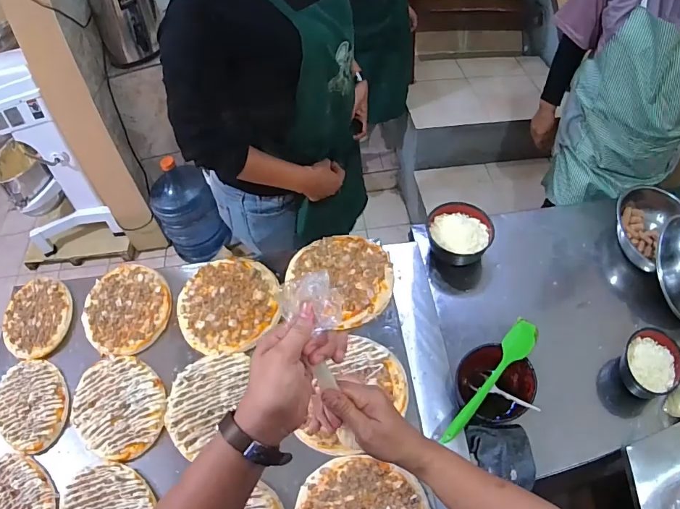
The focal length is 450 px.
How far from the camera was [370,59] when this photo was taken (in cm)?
137.0

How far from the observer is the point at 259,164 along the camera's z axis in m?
0.766

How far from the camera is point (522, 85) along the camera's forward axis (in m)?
1.701

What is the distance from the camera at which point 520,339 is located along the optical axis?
72.0cm

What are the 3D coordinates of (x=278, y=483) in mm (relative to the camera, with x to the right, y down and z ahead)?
(-98, 368, 637)

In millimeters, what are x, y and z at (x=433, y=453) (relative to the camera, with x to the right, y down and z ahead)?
(95, 207, 419)

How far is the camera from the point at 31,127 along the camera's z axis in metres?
1.362

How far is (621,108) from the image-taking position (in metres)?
0.900

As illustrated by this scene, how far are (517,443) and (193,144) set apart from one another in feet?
2.545

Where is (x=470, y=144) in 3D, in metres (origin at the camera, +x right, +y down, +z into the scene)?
(0.511, -0.427, 1.650)

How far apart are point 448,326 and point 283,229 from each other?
419 millimetres

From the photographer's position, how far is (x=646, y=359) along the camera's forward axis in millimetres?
677

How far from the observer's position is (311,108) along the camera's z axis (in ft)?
2.492

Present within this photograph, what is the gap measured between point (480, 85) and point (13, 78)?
186.2 centimetres

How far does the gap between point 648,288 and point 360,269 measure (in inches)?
27.97

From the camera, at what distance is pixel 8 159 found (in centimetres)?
165.4

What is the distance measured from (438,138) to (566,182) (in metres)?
0.636

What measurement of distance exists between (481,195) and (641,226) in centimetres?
72.4
